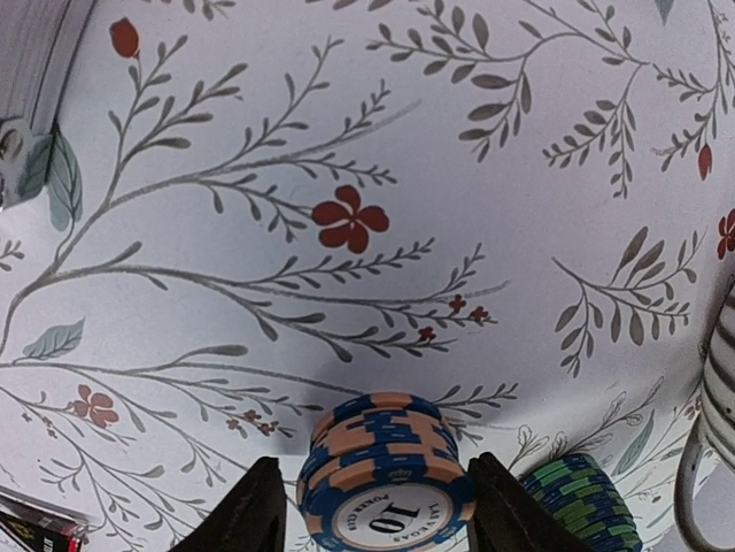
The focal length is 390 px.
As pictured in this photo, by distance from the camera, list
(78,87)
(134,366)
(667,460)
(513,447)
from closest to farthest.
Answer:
1. (78,87)
2. (134,366)
3. (513,447)
4. (667,460)

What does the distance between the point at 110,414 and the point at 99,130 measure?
0.076 m

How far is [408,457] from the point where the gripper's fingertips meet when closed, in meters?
0.027

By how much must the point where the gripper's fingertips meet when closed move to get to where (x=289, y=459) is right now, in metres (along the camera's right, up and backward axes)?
(-0.024, 0.000, -0.007)

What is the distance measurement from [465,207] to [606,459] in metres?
0.119

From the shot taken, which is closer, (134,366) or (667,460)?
(134,366)

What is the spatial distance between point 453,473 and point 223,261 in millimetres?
66

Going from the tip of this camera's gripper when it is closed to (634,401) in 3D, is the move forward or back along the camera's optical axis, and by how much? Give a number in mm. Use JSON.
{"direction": "forward", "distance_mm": 18}

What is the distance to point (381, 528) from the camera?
3.00 inches

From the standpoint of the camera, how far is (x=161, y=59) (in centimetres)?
6.4

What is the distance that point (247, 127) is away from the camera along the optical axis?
7.1 centimetres

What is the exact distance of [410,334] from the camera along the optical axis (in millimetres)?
90

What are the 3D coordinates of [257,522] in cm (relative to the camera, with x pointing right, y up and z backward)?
(-2.5, -5.6, -7.3)

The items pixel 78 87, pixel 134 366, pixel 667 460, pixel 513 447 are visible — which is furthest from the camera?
pixel 667 460

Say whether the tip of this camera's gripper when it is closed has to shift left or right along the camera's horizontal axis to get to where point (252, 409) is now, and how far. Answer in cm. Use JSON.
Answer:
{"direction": "left", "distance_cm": 3.1}

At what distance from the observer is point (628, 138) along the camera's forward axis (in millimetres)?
80

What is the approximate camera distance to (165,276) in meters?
0.079

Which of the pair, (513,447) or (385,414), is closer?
(385,414)

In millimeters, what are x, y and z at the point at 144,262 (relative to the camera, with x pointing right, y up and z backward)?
(-50, 2, -77)

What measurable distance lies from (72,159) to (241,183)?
1.63 inches

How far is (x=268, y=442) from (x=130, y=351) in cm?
4.4

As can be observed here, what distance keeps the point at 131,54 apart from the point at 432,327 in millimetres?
91

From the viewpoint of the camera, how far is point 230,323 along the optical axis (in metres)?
0.085

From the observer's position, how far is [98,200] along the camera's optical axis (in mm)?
71

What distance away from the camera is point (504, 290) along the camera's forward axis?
0.294ft

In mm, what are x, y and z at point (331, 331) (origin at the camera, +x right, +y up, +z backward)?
(-9, -13, -88)

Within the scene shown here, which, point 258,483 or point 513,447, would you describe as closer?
point 258,483
